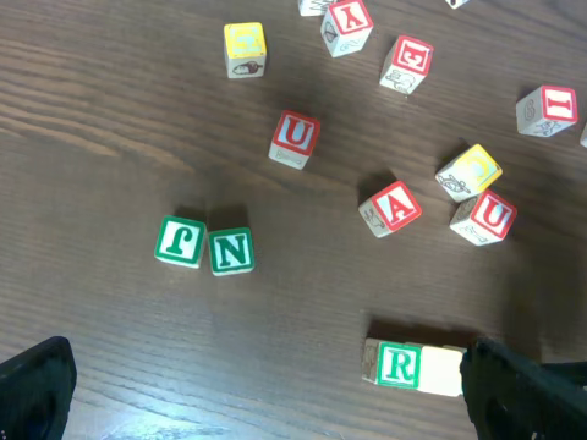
<question>As seen in the photo, which lies farther from the camera: the spot at <283, 289> or the spot at <494, 133>? Reply in plain English.</question>
<answer>That's the spot at <494, 133>.</answer>
<question>How far off is the spot at <444, 71> from whoever took this picture? Reply in plain English.</question>
<answer>Roughly 365 mm.</answer>
<question>How far does the camera sit from the spot at <245, 361>? Reply in plain English.</question>
<answer>Approximately 287 mm.</answer>
